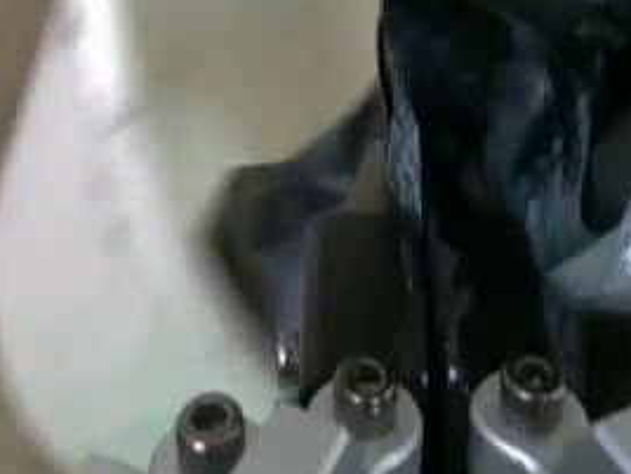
Find the depth of point (241,137).
46.7 cm
Camera-wise, point (55,331) or point (116,69), which is closer?
point (116,69)
Tell me the distance between the camera and point (15,343).
38.9 cm
Which object, point (17,300) or point (295,123), has more distance to the camera?
point (295,123)
Guess how far point (17,22) is from the lens.
46.2 cm
